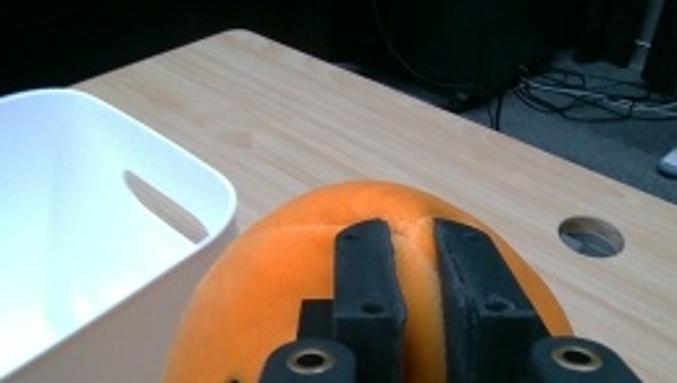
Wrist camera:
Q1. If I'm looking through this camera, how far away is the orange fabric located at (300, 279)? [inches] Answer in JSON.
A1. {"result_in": 4.1}

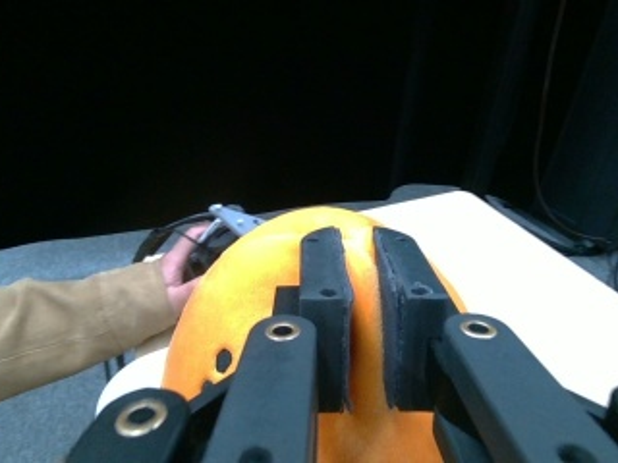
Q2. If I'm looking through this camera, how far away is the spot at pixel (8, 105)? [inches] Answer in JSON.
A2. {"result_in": 46.6}

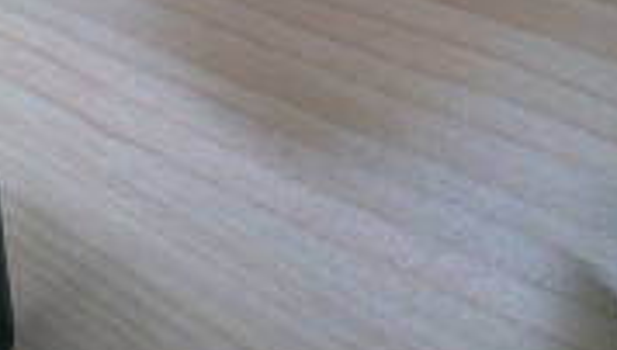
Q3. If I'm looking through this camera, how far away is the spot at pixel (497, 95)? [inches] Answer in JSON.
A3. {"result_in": 4.8}

